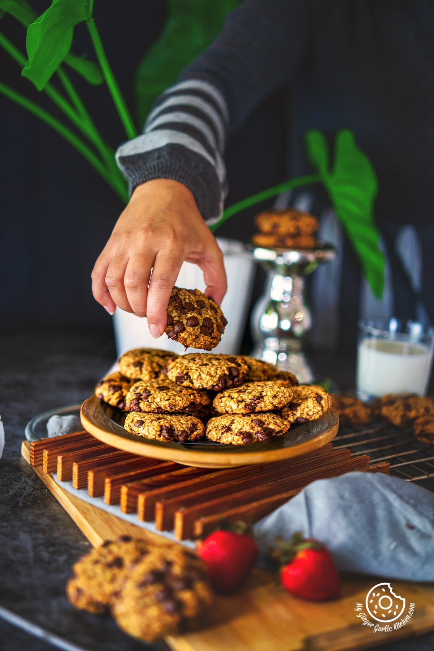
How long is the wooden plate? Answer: 0.194 m
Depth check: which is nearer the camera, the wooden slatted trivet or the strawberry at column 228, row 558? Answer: The strawberry
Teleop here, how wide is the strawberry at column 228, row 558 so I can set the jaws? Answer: 0.038 m
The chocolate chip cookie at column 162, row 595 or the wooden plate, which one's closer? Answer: The chocolate chip cookie
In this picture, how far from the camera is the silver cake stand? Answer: 1.072 m
